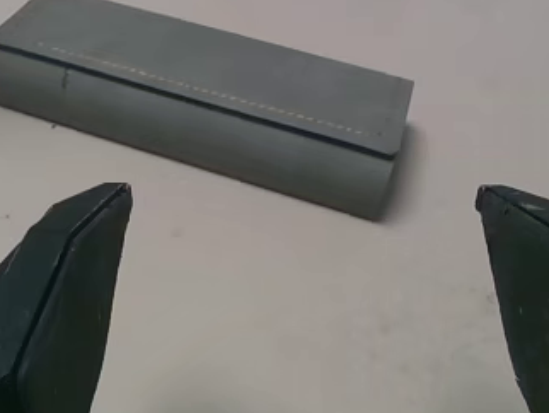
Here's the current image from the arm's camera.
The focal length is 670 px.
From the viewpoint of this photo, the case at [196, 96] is 8.8 in away.
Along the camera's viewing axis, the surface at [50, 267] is 3.6 in out.
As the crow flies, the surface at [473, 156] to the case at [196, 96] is 4.4 in.
